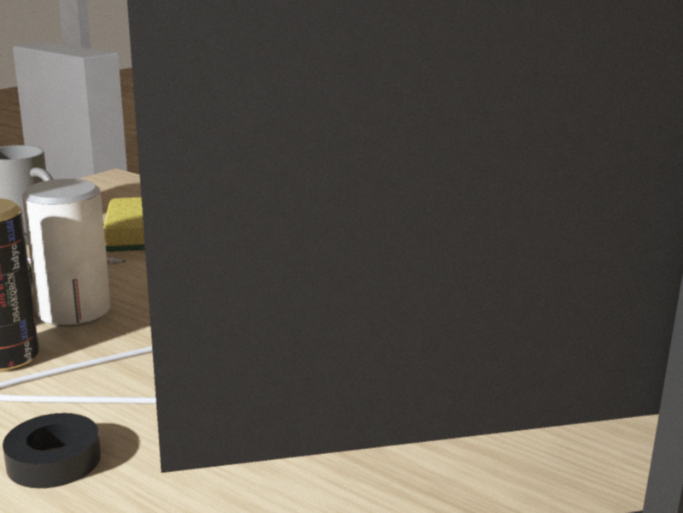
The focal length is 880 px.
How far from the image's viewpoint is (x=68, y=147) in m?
2.84

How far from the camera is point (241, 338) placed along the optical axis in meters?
0.35

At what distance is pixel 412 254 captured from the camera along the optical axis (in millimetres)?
351

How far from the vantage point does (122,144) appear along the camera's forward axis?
2.86 metres

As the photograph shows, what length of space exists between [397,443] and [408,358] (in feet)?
0.14

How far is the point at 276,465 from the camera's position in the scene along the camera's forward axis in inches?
23.82

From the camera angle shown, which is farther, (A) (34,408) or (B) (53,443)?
(A) (34,408)

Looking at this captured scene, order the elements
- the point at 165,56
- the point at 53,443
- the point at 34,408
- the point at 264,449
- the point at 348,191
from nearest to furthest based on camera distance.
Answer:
1. the point at 165,56
2. the point at 348,191
3. the point at 264,449
4. the point at 53,443
5. the point at 34,408

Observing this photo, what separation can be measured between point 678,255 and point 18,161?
2.568 ft

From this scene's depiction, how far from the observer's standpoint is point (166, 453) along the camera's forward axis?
35.9cm

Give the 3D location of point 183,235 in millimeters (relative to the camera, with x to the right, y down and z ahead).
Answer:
(-59, -8, 327)

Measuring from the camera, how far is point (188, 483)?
1.919 feet

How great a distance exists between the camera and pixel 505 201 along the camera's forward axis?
0.35 m

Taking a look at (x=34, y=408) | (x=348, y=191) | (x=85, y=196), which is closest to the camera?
(x=348, y=191)

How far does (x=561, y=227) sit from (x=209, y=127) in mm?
149

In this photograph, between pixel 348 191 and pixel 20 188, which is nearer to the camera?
pixel 348 191

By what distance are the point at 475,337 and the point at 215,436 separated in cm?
11.5

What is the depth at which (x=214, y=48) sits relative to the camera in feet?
1.00

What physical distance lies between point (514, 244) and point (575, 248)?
0.092ft

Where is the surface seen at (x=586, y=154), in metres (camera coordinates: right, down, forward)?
(0.098, -0.041, 0.352)

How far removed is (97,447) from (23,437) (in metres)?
0.05

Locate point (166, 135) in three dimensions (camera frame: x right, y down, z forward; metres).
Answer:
(-0.062, -0.043, 0.312)
